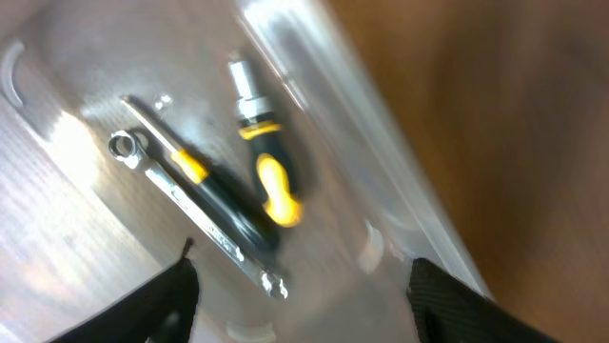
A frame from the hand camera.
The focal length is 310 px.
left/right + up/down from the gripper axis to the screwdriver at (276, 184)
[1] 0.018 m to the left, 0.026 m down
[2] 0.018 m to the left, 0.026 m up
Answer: [1]
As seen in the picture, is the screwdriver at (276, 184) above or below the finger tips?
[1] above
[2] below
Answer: [1]
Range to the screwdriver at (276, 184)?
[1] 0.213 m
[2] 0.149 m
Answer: [1]
